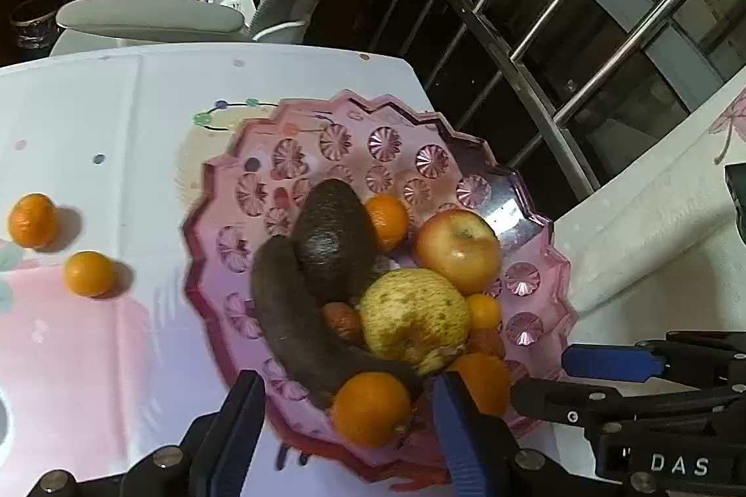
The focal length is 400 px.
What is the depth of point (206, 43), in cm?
36.8
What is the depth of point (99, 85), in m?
0.308
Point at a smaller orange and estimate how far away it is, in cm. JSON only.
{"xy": [387, 212], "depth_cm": 28.3}
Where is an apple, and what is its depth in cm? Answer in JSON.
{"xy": [457, 245], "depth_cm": 26.8}
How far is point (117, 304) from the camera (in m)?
0.243
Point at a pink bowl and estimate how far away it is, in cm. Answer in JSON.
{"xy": [384, 148], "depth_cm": 31.5}
